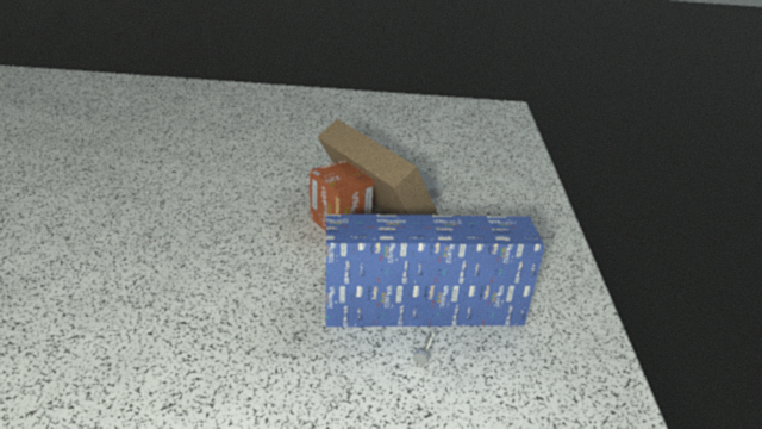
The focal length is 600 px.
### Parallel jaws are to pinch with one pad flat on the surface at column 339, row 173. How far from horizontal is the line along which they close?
90 deg

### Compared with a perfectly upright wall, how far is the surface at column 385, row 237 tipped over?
89 deg

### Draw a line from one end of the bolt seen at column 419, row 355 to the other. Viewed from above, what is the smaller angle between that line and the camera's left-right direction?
68 deg

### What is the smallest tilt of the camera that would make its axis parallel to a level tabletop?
32 deg

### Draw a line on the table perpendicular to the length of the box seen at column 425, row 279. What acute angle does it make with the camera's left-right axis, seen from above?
84 deg

